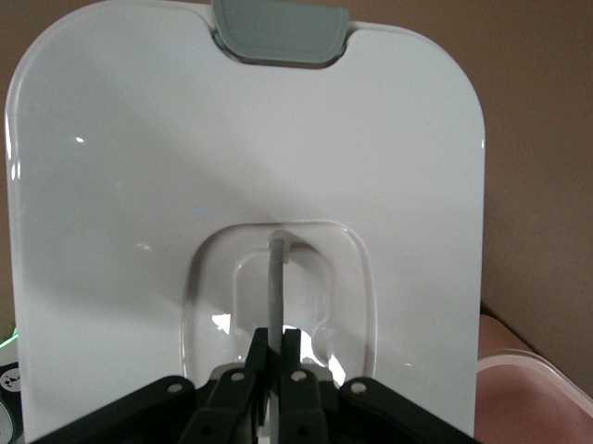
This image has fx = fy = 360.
Operator: Using depth, how far is the surface at (253, 105) from the tub seen at (533, 389)?
1) 37.9 centimetres
2) 9.3 centimetres
3) 18.8 centimetres
4) 4.6 centimetres
Robot: 1
Operator: Can you tell how far the tub seen at (533, 389) is from the camera?
1) 17.6 centimetres
2) 35.0 centimetres
Robot: 2
Operator: what is distance of the surface at (253, 105) to the camera
1) 16.7 centimetres
2) 10.5 centimetres
Robot: 1
Operator: i need the depth for the surface at (142, 319)
1) 16.7 centimetres
2) 26.3 centimetres
Robot: 1
Operator: At what distance from the camera does the surface at (567, 335) appear?
1) 74.6 centimetres
2) 47.9 centimetres
Robot: 2
Operator: Please report the distance between the lens and the surface at (101, 353).
1) 25.7 centimetres
2) 10.2 centimetres
3) 6.4 centimetres
4) 16.2 centimetres
Robot: 4
Operator: Which of the surface at (423, 350) or the surface at (501, 305) is the shorter distance from the camera?
1) the surface at (501, 305)
2) the surface at (423, 350)
Robot: 2
